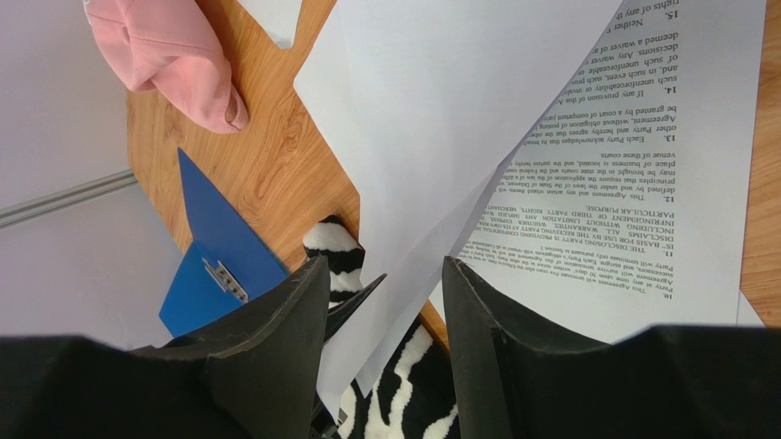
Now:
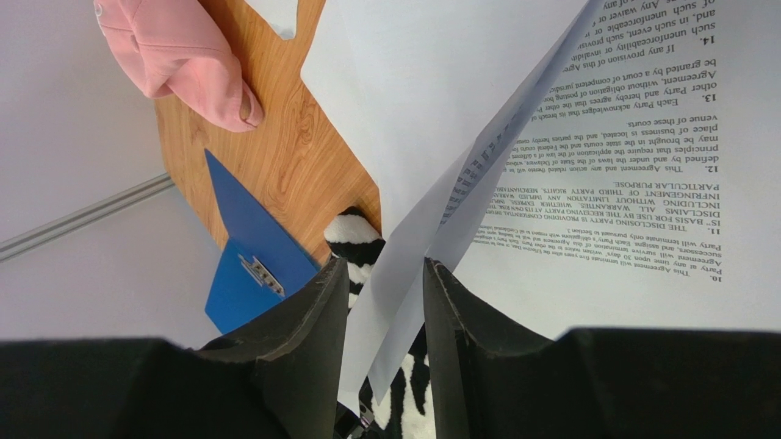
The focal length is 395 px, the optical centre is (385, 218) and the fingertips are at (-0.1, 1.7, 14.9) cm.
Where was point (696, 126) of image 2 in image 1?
[658, 161]
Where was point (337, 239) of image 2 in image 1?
[315, 246]
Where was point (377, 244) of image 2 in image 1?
[356, 252]
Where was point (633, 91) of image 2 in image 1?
[607, 126]
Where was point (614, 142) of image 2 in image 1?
[588, 170]
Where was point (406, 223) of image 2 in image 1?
[386, 232]
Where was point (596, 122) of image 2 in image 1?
[573, 151]
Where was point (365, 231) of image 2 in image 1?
[344, 239]
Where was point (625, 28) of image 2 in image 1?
[603, 72]
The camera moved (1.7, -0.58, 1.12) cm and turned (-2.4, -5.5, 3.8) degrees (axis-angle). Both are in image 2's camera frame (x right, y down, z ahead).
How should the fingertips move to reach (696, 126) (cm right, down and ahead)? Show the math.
Match in image 1: (658, 161)
Lens distortion: small
With the camera's turn undone = (658, 161) rotated by (2.4, 5.5, -3.8) degrees = (715, 118)
Shift in x = 715 - 696 = 19 px
Pixels from centre = 715 - 385 = 330 px
Depth = (focal length × move right - pixels from centre × move ahead) / shift = (395 × 1.7 - 330 × 1.12) / 19 = (671.5 - 369.6) / 19 = 301.9 / 19 = 15.9 cm
Right of the camera ≈ 12.7 cm
Down from the camera ≈ -3.8 cm
From the fingertips = (right, down, depth) - fingertips = (12.7, -3.8, 15.9) - (-0.1, 1.7, 14.9) = (12.8, -5.5, 1.0) cm
Between the fingers? no
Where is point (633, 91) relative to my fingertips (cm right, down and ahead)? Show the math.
Match in image 1: (607, 126)
Lens distortion: small
With the camera's turn undone = (607, 126) rotated by (2.4, 5.5, -3.8) degrees = (655, 85)
Shift in x = 655 - 633 = 22 px
Pixels from centre = 655 - 385 = 270 px
Depth = (focal length × move right - pixels from centre × move ahead) / shift = (395 × 1.7 - 270 × 1.12) / 22 = (671.5 - 302.4) / 22 = 369.1 / 22 = 16.8 cm
Right of the camera ≈ 10.7 cm
Down from the camera ≈ -5.5 cm
From the fingertips = (right, down, depth) - fingertips = (10.7, -5.5, 16.8) - (-0.1, 1.7, 14.9) = (10.8, -7.2, 1.9) cm
Between the fingers? no
